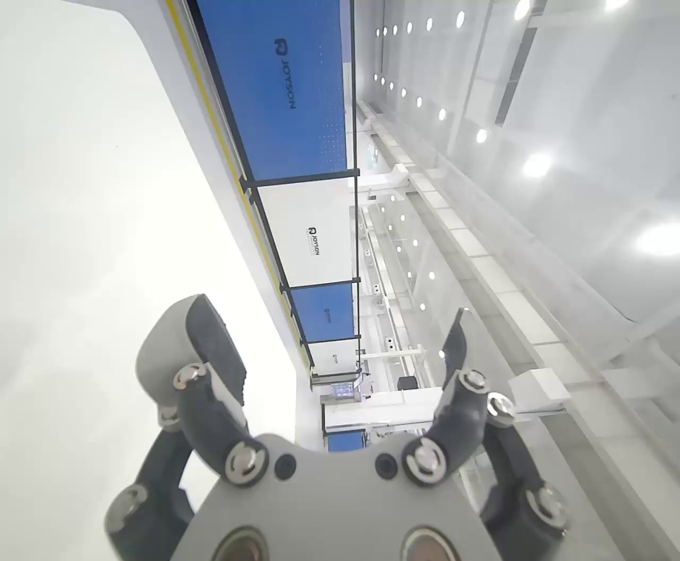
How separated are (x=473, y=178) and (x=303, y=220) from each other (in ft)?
10.798

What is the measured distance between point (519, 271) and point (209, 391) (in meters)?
4.209

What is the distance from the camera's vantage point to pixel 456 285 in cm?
443.7

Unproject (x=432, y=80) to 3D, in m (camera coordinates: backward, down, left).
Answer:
(-4.565, -4.171, -1.889)

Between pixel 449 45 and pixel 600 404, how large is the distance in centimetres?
570.8

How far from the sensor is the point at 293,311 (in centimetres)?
324.9

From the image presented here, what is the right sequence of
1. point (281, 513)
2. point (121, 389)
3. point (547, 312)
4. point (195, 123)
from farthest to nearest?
1. point (547, 312)
2. point (195, 123)
3. point (121, 389)
4. point (281, 513)

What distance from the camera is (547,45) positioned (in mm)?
2492

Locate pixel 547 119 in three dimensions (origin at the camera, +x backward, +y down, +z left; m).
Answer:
(-2.657, -2.032, -2.445)

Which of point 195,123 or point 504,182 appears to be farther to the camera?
point 504,182

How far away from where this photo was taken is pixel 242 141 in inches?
78.71

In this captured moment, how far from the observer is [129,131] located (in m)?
0.260

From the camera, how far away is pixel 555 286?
2.866 m

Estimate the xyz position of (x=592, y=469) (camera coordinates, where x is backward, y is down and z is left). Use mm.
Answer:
(-2353, 1811, -2714)

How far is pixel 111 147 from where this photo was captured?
23.6 cm

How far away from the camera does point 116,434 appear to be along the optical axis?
214 millimetres

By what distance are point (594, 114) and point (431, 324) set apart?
151.80 inches

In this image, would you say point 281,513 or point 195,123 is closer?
point 281,513

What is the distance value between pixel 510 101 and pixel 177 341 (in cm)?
463.0

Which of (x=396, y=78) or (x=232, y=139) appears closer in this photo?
(x=232, y=139)

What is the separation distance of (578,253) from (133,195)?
145.68 inches

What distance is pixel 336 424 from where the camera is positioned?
3.828 metres

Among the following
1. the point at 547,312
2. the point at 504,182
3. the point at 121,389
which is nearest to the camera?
the point at 121,389
